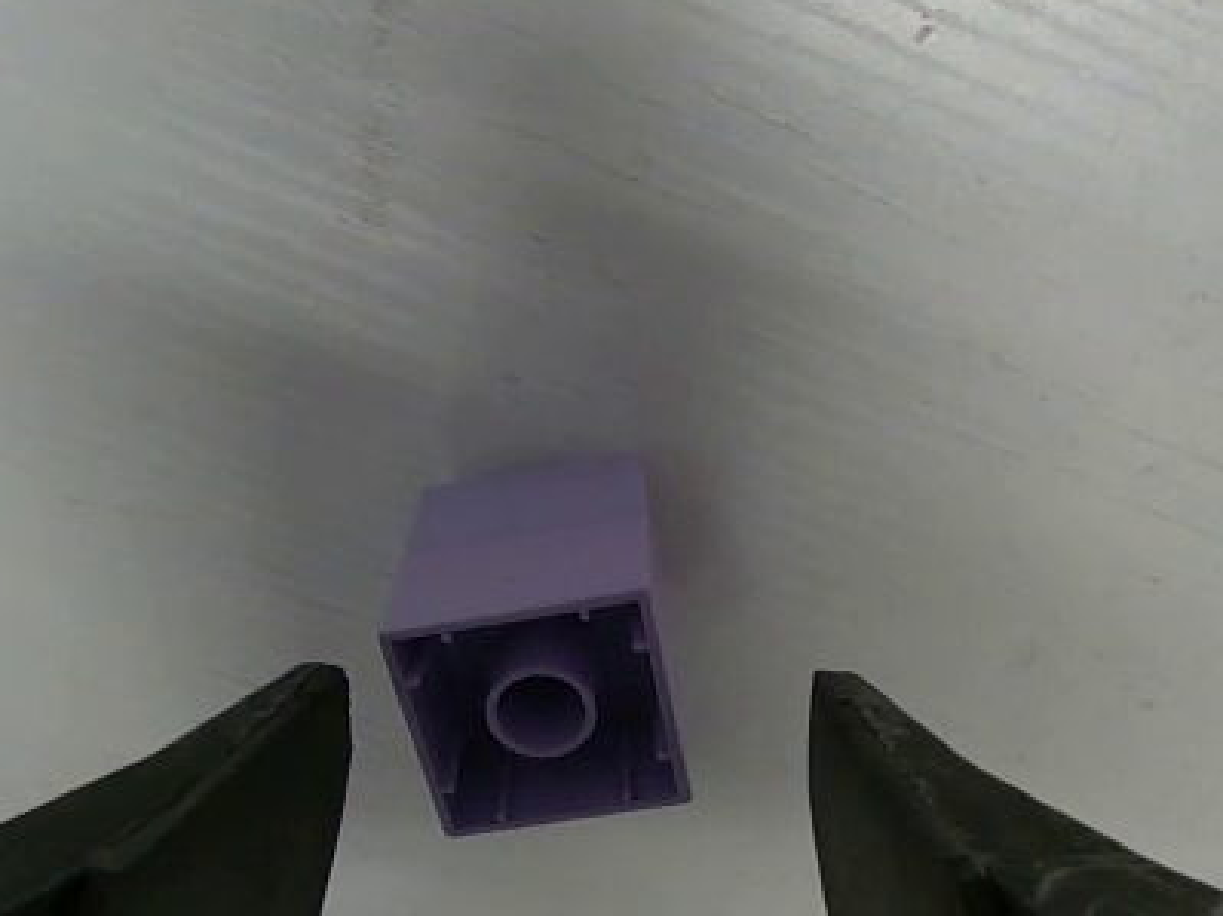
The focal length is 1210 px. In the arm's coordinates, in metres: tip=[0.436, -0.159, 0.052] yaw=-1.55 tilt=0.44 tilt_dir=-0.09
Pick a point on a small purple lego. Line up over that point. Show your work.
Small purple lego: pixel (519, 638)
Spot straight below the gripper: (571, 695)
Error right in the image: about -0.006 m
Error up in the image: about 0.008 m
Image right, in the arm's axes = (cos(yaw), sin(yaw)) = (cos(-1.55), sin(-1.55)) = (0.021, -1.000)
Image up, in the arm's axes = (-sin(yaw), cos(yaw)) = (1.000, 0.021)
Move = error right * image right + error up * image up = -0.006 * (0.021, -1.000) + 0.008 * (1.000, 0.021) = (0.008, 0.006) m
Target = tip + move = (0.436, -0.159) + (0.008, 0.006) = (0.444, -0.153) m
Length of the move = sqrt(0.008^2 + 0.006^2) = 0.010 m
Lined up before the move (within 0.02 m)? 0.010 < 0.02, so yes
